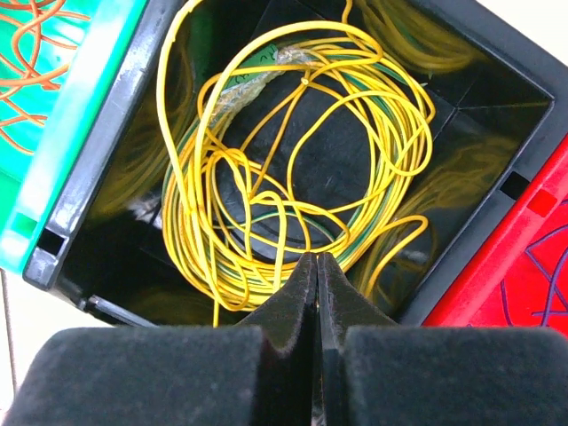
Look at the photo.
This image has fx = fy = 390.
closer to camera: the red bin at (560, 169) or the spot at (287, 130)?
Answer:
The red bin at (560, 169)
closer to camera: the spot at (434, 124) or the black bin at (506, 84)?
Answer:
The black bin at (506, 84)
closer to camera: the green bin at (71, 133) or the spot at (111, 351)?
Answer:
The spot at (111, 351)
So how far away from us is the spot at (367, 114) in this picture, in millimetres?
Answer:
177mm
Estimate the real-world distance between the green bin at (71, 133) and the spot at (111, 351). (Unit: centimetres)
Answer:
10.2cm
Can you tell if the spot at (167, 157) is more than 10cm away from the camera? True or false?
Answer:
True
